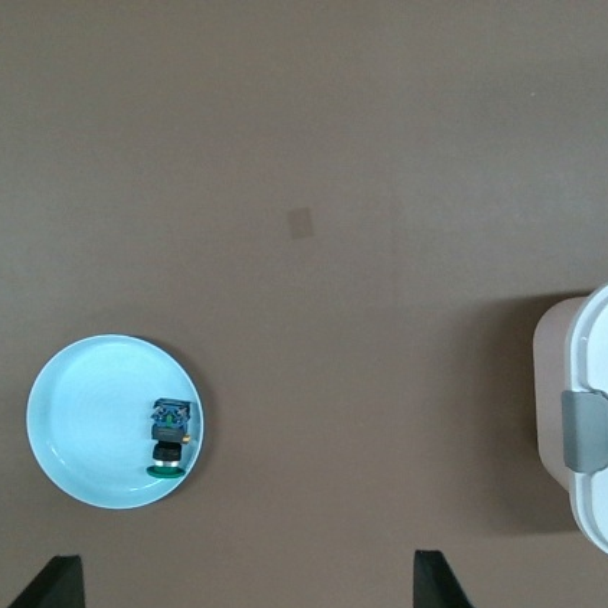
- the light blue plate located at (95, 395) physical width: 18.5 centimetres
